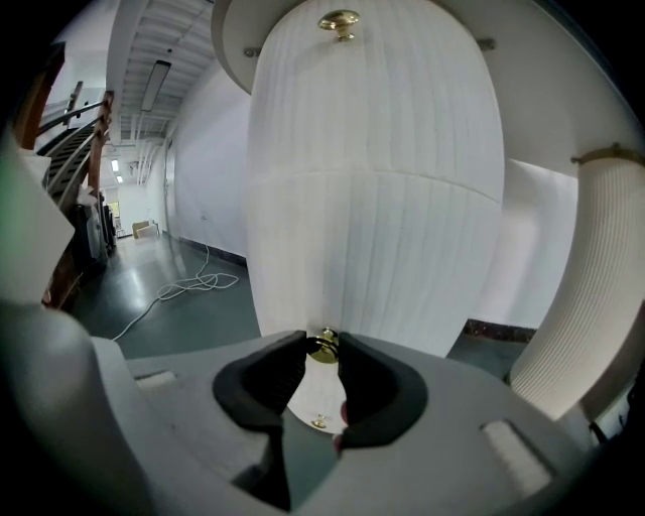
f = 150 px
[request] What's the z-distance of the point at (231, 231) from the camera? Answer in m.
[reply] Around 1.067 m.
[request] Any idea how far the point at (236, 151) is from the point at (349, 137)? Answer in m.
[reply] Estimated: 1.199 m.
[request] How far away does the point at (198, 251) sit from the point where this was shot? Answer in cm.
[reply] Around 144.3 cm.
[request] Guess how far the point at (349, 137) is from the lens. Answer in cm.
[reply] Around 7.8 cm.
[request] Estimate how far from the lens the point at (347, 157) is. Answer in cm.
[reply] I'd say 8.2 cm.
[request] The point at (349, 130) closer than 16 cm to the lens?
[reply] Yes.
